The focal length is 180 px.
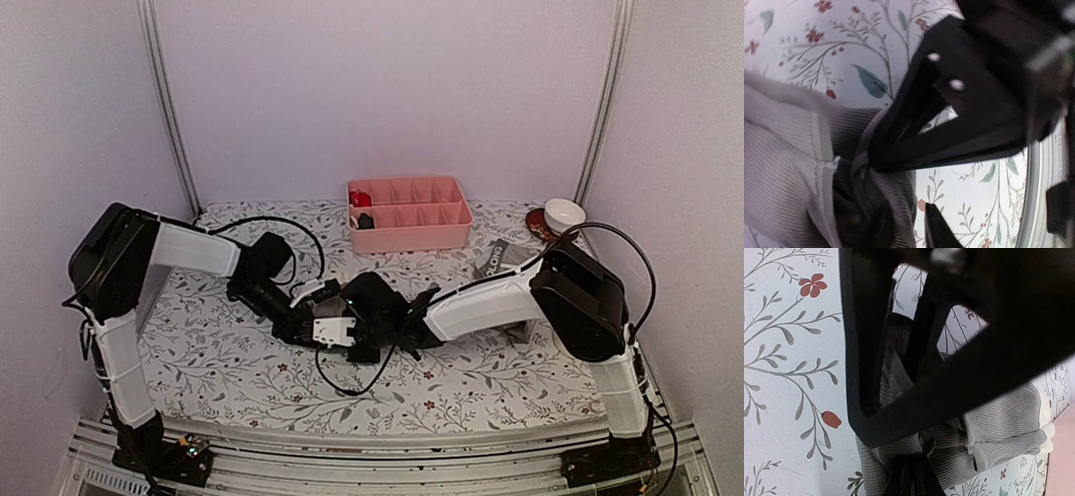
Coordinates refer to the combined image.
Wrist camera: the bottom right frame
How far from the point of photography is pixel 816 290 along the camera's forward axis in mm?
91

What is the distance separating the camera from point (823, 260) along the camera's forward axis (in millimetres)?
95

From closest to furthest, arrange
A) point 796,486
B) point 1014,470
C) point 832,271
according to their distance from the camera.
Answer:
1. point 796,486
2. point 832,271
3. point 1014,470

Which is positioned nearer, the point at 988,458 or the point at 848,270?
the point at 848,270

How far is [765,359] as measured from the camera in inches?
2.83

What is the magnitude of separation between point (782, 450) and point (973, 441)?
11.6 cm

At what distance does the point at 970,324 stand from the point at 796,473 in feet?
0.568

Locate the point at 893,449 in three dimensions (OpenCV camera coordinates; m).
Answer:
(-0.009, 0.042, 0.087)

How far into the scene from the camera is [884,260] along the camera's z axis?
42 mm

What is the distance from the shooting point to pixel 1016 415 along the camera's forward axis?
0.129 meters

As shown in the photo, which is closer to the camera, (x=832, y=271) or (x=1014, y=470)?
(x=832, y=271)

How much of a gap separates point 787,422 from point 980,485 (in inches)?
6.21

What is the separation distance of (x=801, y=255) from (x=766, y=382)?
0.088m

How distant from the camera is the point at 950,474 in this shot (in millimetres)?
107

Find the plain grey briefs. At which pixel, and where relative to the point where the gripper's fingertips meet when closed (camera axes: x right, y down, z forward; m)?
(1002, 428), offset (0.071, -0.007, 0.026)

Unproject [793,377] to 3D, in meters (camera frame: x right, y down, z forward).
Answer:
(-0.062, 0.004, 0.079)

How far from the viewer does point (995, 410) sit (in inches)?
4.76

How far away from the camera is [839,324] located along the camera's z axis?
0.096m
